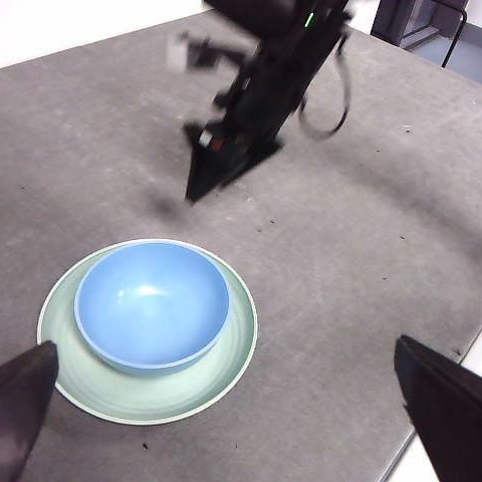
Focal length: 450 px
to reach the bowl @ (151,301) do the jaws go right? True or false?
false
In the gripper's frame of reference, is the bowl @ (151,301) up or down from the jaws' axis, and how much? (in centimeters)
14.7 centimeters down
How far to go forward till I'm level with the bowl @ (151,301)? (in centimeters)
30.5 centimeters
